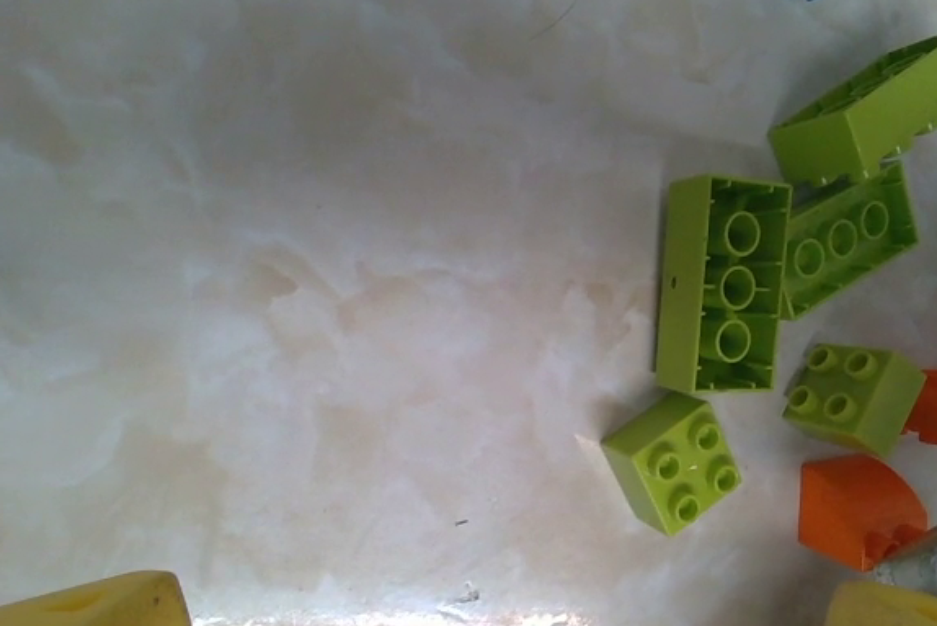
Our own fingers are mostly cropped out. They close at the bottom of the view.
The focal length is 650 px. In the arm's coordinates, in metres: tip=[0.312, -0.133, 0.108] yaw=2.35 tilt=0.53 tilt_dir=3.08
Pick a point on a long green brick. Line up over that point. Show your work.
Long green brick: at (856, 229)
Where the gripper would land: (370, 460)
Error right in the image ≈ 0.162 m
Error up in the image ≈ 0.070 m
Image right, in the arm's axes = (cos(yaw), sin(yaw)) = (cos(2.35), sin(2.35)) = (-0.703, 0.711)
Image up, in the arm's axes = (-sin(yaw), cos(yaw)) = (-0.711, -0.703)
Move = error right × image right + error up × image up = 0.162 × (-0.703, 0.711) + 0.070 × (-0.711, -0.703) = (-0.164, 0.066) m
Goal = tip + move = (0.312, -0.133) + (-0.164, 0.066) = (0.148, -0.067) m
Length of the move = √((-0.164)² + 0.066²) = 0.177 m
Lined up to begin with (within 0.02 m)? 0.177 ≥ 0.02, so no
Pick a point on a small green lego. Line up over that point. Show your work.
Small green lego: at (725, 223)
Where the gripper would land: (370, 460)
Error right in the image ≈ 0.100 m
Error up in the image ≈ 0.069 m
Image right, in the arm's axes = (cos(yaw), sin(yaw)) = (cos(2.35), sin(2.35)) = (-0.703, 0.711)
Image up, in the arm's axes = (-sin(yaw), cos(yaw)) = (-0.711, -0.703)
Move = error right × image right + error up × image up = 0.100 × (-0.703, 0.711) + 0.069 × (-0.711, -0.703) = (-0.119, 0.023) m
Goal = tip + move = (0.312, -0.133) + (-0.119, 0.023) = (0.193, -0.110) m
Length of the move = √((-0.119)² + 0.023²) = 0.121 m
Lined up to begin with (within 0.02 m)? 0.121 ≥ 0.02, so no
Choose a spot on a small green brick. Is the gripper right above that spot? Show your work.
Small green brick: at (670, 458)
Where the gripper would land: (370, 460)
Error right in the image ≈ 0.086 m
Error up in the image ≈ -0.002 m
Image right, in the arm's axes = (cos(yaw), sin(yaw)) = (cos(2.35), sin(2.35)) = (-0.703, 0.711)
Image up, in the arm's axes = (-sin(yaw), cos(yaw)) = (-0.711, -0.703)
Move = error right × image right + error up × image up = 0.086 × (-0.703, 0.711) + (-0.002) × (-0.711, -0.703) = (-0.059, 0.063) m
Goal = tip + move = (0.312, -0.133) + (-0.059, 0.063) = (0.253, -0.070) m
Length of the move = √((-0.059)² + 0.063²) = 0.086 m
Lined up (within 0.02 m)? 0.086 ≥ 0.02, so no
